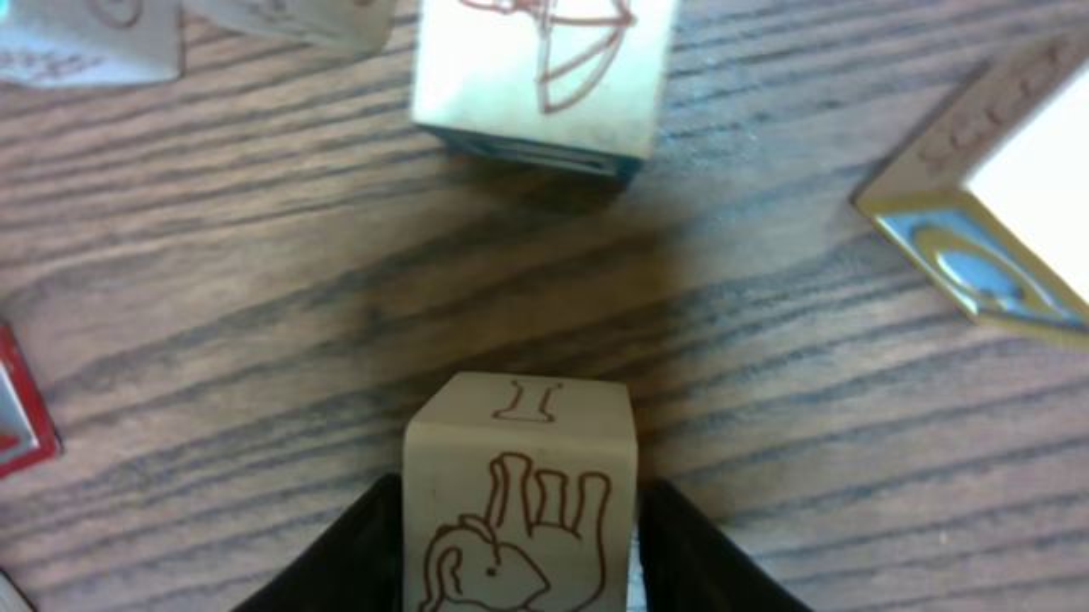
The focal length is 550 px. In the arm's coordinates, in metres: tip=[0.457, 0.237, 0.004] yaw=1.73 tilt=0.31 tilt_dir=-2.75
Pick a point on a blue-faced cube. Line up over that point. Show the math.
Blue-faced cube: pixel (987, 204)
Where the gripper would land: (538, 505)
Gap right in the picture ~ 0.053 m
Gap up in the picture ~ 0.050 m
Picture right, in the arm's axes = (cos(yaw), sin(yaw)) = (cos(1.73), sin(1.73)) = (-0.159, 0.987)
Picture up, in the arm's axes = (-sin(yaw), cos(yaw)) = (-0.987, -0.159)
Move = gap right * picture right + gap up * picture up = 0.053 * (-0.159, 0.987) + 0.050 * (-0.987, -0.159) = (-0.058, 0.044) m
Goal = tip + move = (0.457, 0.237) + (-0.058, 0.044) = (0.399, 0.281) m
Length of the move = sqrt((-0.058)**2 + 0.044**2) = 0.073 m
Lined up to begin with (within 0.02 m)? 0.073 >= 0.02, so no
